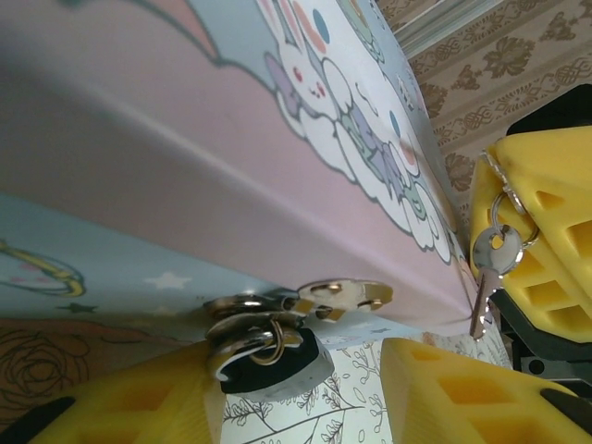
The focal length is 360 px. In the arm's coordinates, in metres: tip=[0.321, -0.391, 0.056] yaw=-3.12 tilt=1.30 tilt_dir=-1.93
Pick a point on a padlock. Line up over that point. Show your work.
Padlock: at (242, 331)
Going straight down, the gripper lands at: (306, 354)
Gap right in the picture: about -0.023 m
Gap up in the picture: about -0.002 m
Picture right, in the arm's axes = (cos(yaw), sin(yaw)) = (cos(-3.12), sin(-3.12)) = (-1.000, -0.022)
Picture up, in the arm's axes = (-sin(yaw), cos(yaw)) = (0.022, -1.000)
Move = gap right * picture right + gap up * picture up = -0.023 * (-1.000, -0.022) + (-0.002) * (0.022, -1.000) = (0.023, 0.003) m
Target = tip + move = (0.321, -0.391) + (0.023, 0.003) = (0.344, -0.388) m
Distance to move = sqrt(0.023^2 + 0.003^2) = 0.023 m
Lined up already (within 0.02 m)? 0.023 >= 0.02, so no
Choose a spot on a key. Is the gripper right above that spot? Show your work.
Key: at (484, 269)
Going straight down, the gripper lands at: (306, 354)
Gap right in the picture: about 0.028 m
Gap up in the picture: about 0.021 m
Picture right, in the arm's axes = (cos(yaw), sin(yaw)) = (cos(-3.12), sin(-3.12)) = (-1.000, -0.022)
Picture up, in the arm's axes = (-sin(yaw), cos(yaw)) = (0.022, -1.000)
Move = gap right * picture right + gap up * picture up = 0.028 * (-1.000, -0.022) + 0.021 * (0.022, -1.000) = (-0.028, -0.022) m
Target = tip + move = (0.321, -0.391) + (-0.028, -0.022) = (0.293, -0.413) m
Distance to move = sqrt((-0.028)^2 + (-0.022)^2) = 0.036 m
Lined up (within 0.02 m)? 0.036 >= 0.02, so no
